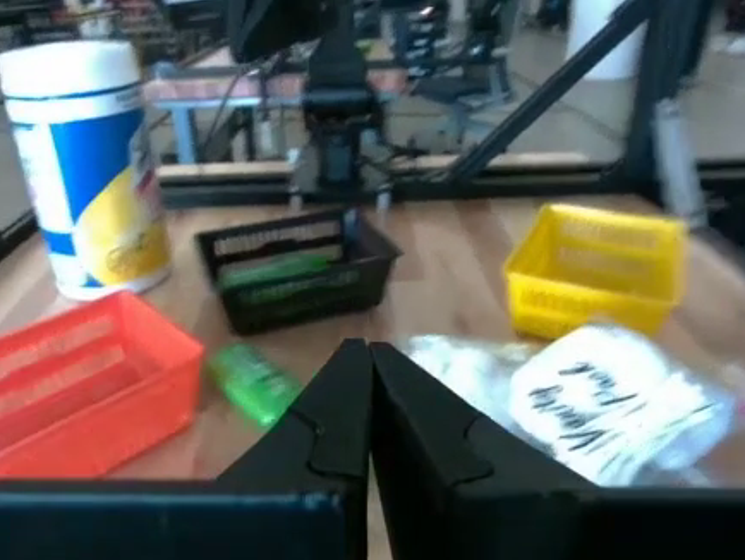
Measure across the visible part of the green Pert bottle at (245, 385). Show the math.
Physical span ≈ 3.5 cm
Edges: (233, 402), (266, 360)
Span in pixels = √((266 − 233)² + (402 − 360)²) = 53 px
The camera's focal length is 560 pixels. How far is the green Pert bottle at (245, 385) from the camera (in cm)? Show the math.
Depth = focal length × physical span ÷ span in pixels = 560 × 3.5 ÷ 53 = 37.0 cm
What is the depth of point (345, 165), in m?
0.68
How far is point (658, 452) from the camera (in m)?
0.26
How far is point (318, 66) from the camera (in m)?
0.63
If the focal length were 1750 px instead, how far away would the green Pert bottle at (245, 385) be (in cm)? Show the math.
Depth = focal length × physical span ÷ span in pixels = 1750 × 3.5 ÷ 53 = 115.6 cm
